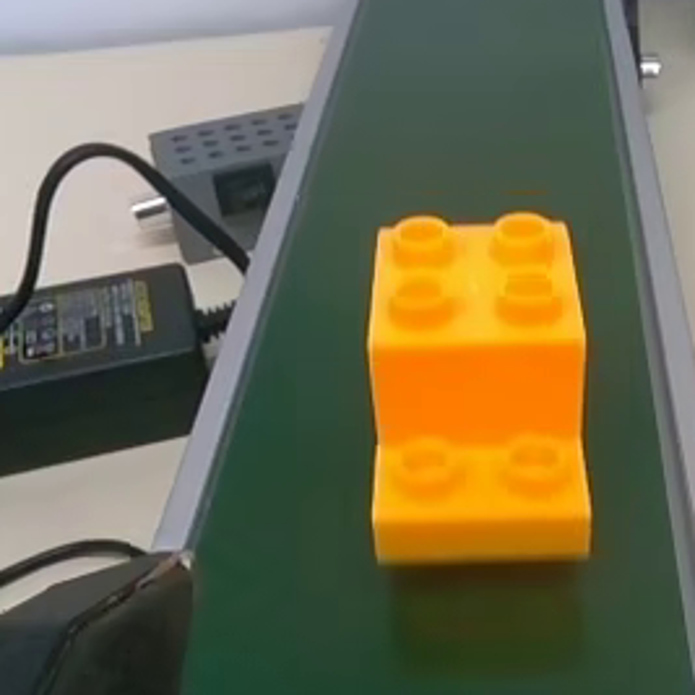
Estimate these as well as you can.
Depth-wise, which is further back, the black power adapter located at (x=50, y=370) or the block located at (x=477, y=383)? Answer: The black power adapter
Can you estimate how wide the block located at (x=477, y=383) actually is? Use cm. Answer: Around 3.2 cm
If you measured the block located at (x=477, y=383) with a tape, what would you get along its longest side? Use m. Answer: Around 0.054 m
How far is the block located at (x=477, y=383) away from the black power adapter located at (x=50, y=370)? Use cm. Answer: Around 18.8 cm
